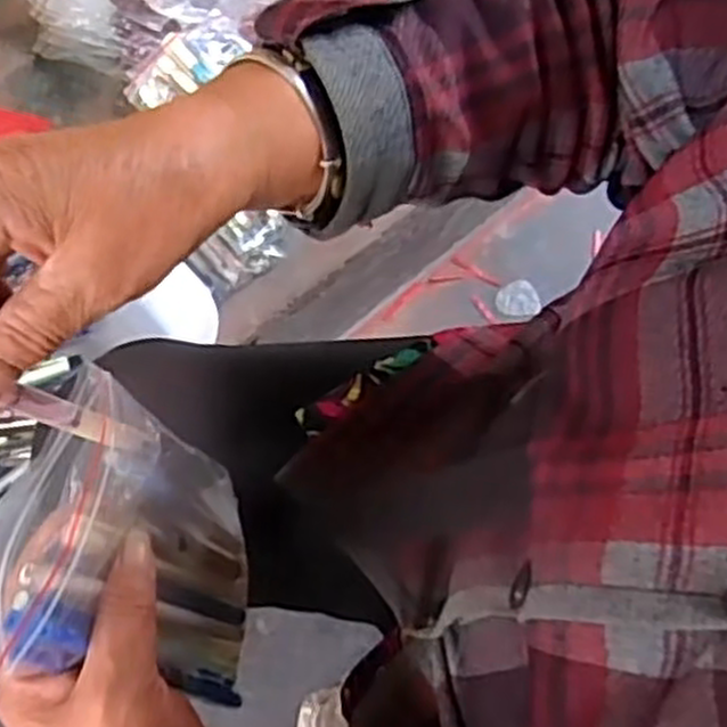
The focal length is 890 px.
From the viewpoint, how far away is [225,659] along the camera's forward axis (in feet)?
1.432

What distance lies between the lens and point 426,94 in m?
0.310

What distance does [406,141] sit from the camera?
12.44 inches

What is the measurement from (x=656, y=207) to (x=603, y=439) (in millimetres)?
91

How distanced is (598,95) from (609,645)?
0.205 metres

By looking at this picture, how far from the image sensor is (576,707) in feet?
0.897

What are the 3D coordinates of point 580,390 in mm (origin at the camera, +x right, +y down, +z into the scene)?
(74, 8, 320)

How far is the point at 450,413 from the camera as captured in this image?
1.470 ft

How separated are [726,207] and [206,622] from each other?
10.98 inches

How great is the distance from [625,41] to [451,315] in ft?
2.085

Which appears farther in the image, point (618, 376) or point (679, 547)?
point (618, 376)

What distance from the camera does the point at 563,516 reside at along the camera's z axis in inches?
11.49

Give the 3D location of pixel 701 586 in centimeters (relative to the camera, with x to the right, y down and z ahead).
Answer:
(8.7, 5.6, 24.8)

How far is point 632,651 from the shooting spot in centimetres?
26.7

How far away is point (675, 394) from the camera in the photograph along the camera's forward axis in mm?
280

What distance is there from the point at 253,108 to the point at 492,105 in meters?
0.095

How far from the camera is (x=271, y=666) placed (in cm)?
82.6

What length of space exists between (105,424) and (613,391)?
7.34 inches

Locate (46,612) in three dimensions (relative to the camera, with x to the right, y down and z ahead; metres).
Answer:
(-0.114, 0.087, 0.320)
